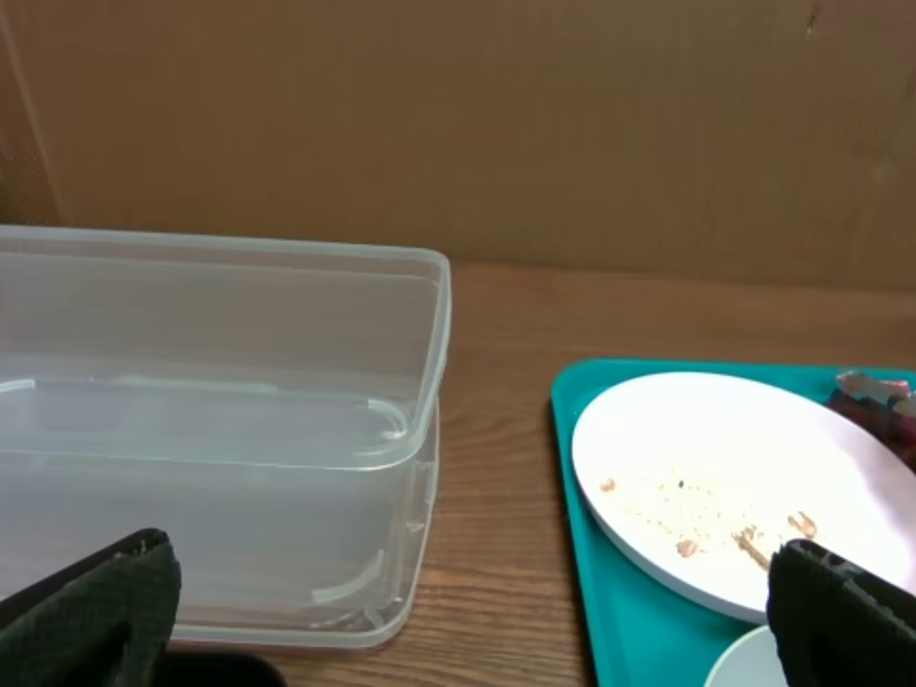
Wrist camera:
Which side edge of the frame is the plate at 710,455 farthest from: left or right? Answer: left
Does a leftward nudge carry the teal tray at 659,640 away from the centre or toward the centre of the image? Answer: toward the centre
